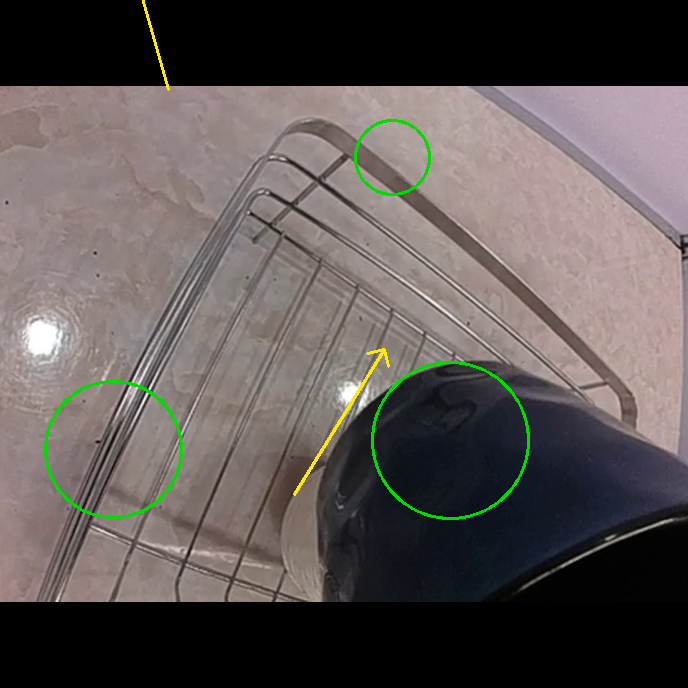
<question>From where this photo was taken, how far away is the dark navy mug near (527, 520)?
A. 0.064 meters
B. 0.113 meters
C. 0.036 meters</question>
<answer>A</answer>
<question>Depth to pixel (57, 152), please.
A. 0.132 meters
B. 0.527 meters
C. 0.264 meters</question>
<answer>C</answer>
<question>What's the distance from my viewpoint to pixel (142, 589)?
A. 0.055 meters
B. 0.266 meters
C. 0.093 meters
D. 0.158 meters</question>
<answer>B</answer>
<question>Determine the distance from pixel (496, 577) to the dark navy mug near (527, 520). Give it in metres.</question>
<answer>0.009 meters</answer>
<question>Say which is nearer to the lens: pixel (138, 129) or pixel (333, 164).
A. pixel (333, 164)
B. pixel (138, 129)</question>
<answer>B</answer>
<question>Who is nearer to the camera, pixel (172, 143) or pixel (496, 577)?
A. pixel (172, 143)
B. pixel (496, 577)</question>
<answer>B</answer>
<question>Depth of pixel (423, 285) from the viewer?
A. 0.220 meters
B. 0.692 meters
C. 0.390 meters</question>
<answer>C</answer>
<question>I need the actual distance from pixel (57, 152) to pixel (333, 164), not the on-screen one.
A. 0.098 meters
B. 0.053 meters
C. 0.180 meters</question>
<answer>C</answer>
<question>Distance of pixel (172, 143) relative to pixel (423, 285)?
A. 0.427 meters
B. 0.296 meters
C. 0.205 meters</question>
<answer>C</answer>
